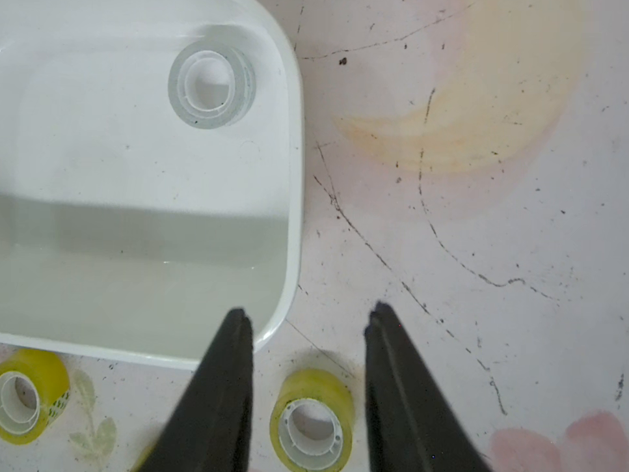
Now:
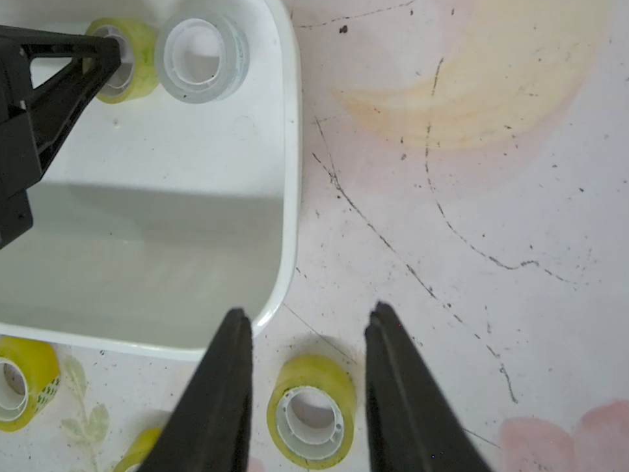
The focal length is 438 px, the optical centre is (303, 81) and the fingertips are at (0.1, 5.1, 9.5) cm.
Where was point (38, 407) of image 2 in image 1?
[49, 420]
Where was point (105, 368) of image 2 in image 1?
[114, 382]
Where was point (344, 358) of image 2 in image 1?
[343, 372]
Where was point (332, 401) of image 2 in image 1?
[332, 413]
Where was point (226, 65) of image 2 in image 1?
[234, 93]
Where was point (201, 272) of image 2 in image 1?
[209, 288]
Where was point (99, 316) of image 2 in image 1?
[111, 329]
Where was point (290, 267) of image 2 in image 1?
[293, 283]
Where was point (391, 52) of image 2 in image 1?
[387, 83]
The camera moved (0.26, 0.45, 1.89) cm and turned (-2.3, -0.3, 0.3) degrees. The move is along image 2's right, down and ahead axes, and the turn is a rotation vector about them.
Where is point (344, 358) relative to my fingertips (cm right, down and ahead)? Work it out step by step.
Same point in image 1: (343, 372)
Lens distortion: small, but non-square pixels can throw off triangulation
Depth: about 23.7 cm
Right of the camera: about 2.2 cm
Down from the camera: about 14.0 cm
Offset = (right, down, depth) - fingertips = (2.2, 14.0, 23.7) - (0.1, 5.1, 9.5) = (2.1, 8.9, 14.2) cm
Between the fingers? no
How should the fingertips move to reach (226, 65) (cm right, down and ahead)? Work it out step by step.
Same point in image 1: (234, 93)
Lens distortion: small, but non-square pixels can throw off triangulation
Depth: about 22.2 cm
Right of the camera = (x - centre x) * depth / focal length = (226 - 303) * 22.2 / 438 = -3.9 cm
Down from the camera = (y - centre y) * depth / focal length = (65 - 81) * 22.2 / 438 = -0.8 cm
Offset = (right, down, depth) - fingertips = (-3.9, -0.8, 22.2) - (0.1, 5.1, 9.5) = (-4.0, -5.9, 12.7) cm
Between the fingers? no
